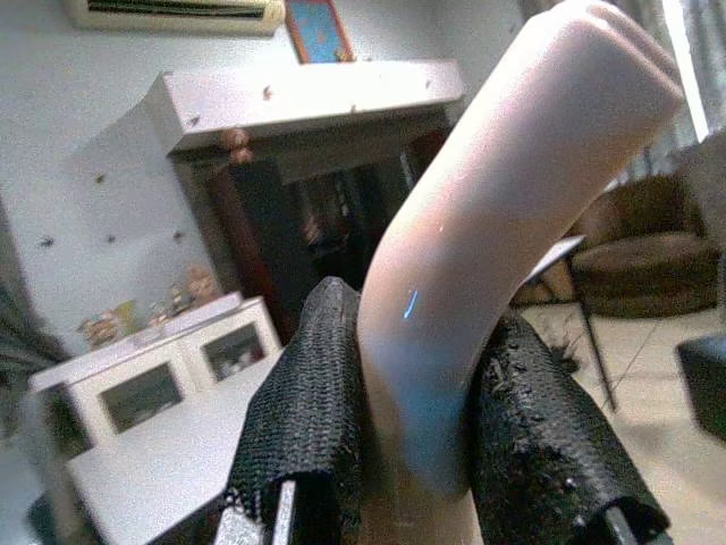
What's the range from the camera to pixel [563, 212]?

Approximately 66 millimetres.

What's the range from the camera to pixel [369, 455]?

Approximately 73 millimetres.

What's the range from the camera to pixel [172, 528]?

Approximately 681 millimetres.

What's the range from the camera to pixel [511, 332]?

Approximately 71 millimetres.

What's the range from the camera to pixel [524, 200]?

Approximately 63 millimetres.

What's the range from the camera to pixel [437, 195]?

Approximately 68 millimetres.

